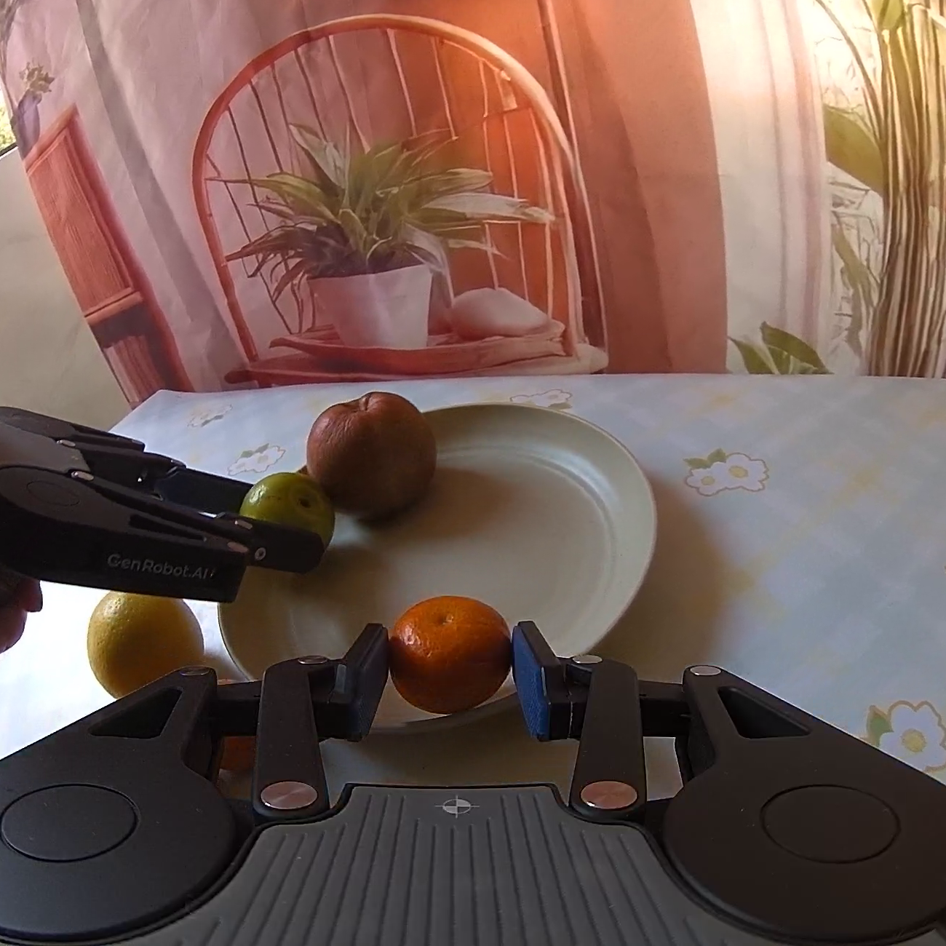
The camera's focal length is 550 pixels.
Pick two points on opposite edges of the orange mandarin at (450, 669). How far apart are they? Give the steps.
Actual size ≈ 3.2 cm
Edges: (450, 596), (450, 714)
Apparent size = 714 − 596 = 118 px
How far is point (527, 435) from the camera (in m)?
0.286
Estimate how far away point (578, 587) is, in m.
0.212
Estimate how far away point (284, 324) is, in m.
0.572
